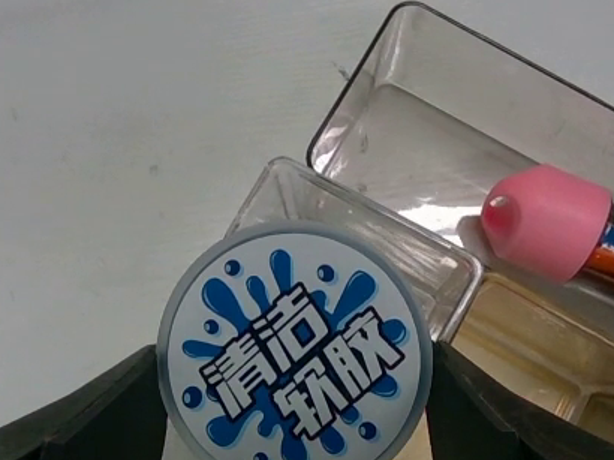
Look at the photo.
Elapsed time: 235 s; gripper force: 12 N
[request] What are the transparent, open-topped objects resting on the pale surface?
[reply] Clear plastic trays.
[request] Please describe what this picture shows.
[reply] A gripper holds a round container with a blue-splashed lid and Chinese lettering above a pale surface, beside clear plastic trays, one of which holds a pink-ended object.
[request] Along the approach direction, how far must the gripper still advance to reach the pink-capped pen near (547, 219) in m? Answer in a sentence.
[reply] Measured along the approach axis, the fingertips are short of the pink-capped pen near (547, 219) by 0.079 meters.
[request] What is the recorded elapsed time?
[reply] 235 s
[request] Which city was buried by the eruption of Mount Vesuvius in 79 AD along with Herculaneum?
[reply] The city of Pompeii was buried by that eruption.
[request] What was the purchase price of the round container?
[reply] The photo cannot show that.
